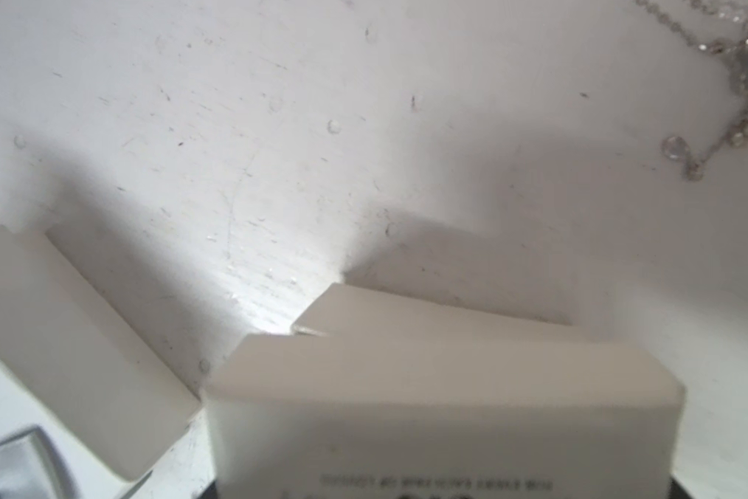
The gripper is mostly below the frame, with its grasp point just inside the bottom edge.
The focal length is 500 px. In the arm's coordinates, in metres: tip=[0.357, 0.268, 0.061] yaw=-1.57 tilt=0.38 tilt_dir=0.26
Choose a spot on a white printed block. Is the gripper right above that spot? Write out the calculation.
White printed block: pixel (445, 448)
Where the gripper would land: (447, 480)
Offset right in the image ≈ 0.001 m
Offset up in the image ≈ 0.019 m
Image right, in the arm's axes = (cos(yaw), sin(yaw)) = (cos(-1.57), sin(-1.57)) = (0.001, -1.000)
Image up, in the arm's axes = (-sin(yaw), cos(yaw)) = (1.000, 0.001)
Move = offset right * image right + offset up * image up = 0.001 * (0.001, -1.000) + 0.019 * (1.000, 0.001) = (0.019, -0.001) m
New position = tip + move = (0.357, 0.268) + (0.019, -0.001) = (0.376, 0.267) m
Distance to move = sqrt(0.019^2 + (-0.001)^2) = 0.019 m
Lined up (within 0.02 m)? 0.019 < 0.02, so yes
